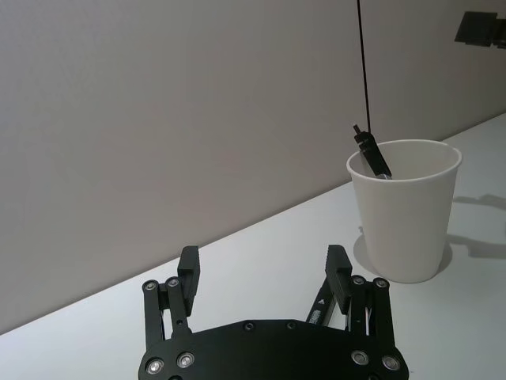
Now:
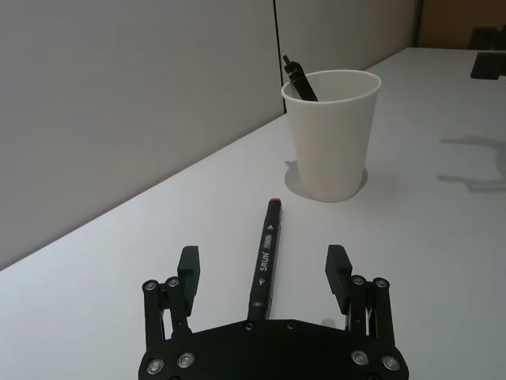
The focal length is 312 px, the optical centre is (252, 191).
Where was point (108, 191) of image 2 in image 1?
[187, 240]
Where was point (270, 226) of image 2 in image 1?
[324, 302]
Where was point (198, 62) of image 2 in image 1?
[278, 126]
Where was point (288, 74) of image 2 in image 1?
[358, 143]
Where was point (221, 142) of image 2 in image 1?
[298, 199]
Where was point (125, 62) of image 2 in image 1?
[210, 130]
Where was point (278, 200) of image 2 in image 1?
hidden
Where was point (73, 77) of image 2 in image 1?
[166, 143]
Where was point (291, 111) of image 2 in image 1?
[356, 183]
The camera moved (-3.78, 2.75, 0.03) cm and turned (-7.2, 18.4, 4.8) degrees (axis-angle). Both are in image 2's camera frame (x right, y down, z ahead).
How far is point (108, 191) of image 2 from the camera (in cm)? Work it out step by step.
In image 1: (187, 240)
Lens distortion: small
Corrected for the turn = (187, 240) rotated by (7.2, -18.4, -4.8) degrees = (76, 214)
Parallax in x = 76 − 108 = -32 px
Pixels from centre = 76 − 252 = -176 px
Depth = (focal length × move right − pixels from centre × move ahead) / parallax = (312 × (-3.78) − (-176) × 0.03) / (-32) = (-1179.36 − (-5.28)) / (-32) = -1174.08 / (-32) = 36.7 cm
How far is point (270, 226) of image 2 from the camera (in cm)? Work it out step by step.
In image 1: (324, 302)
Lens distortion: small
Corrected for the turn = (324, 302) rotated by (7.2, -18.4, -4.8) degrees = (229, 255)
Parallax in x = 229 − 270 = -41 px
Pixels from centre = 229 − 252 = -23 px
Depth = (focal length × move right − pixels from centre × move ahead) / parallax = (312 × (-3.78) − (-23) × 0.03) / (-41) = (-1179.36 − (-0.69)) / (-41) = -1178.67 / (-41) = 28.7 cm
